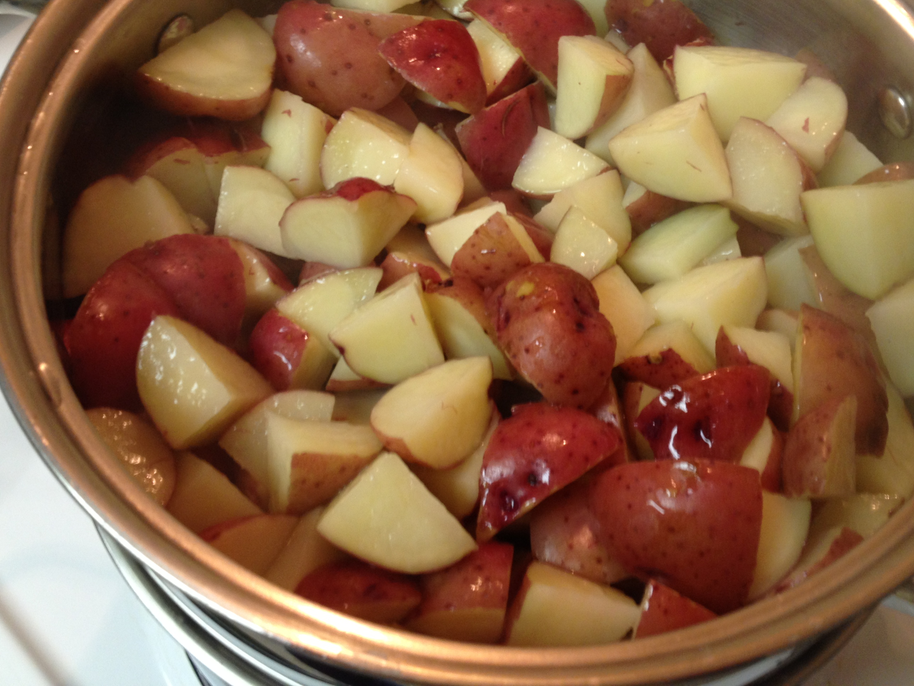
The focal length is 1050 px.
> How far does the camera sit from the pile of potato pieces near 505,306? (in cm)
About 27.9 centimetres from the camera.
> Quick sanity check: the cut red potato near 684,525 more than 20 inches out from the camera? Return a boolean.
False
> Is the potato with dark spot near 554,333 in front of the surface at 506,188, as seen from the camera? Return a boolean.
True
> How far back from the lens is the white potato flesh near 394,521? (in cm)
Roughly 25.2 centimetres from the viewpoint.
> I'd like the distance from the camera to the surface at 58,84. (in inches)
10.9 inches.
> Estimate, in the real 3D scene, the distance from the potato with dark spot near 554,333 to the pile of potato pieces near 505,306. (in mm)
Somewhere around 21 millimetres.
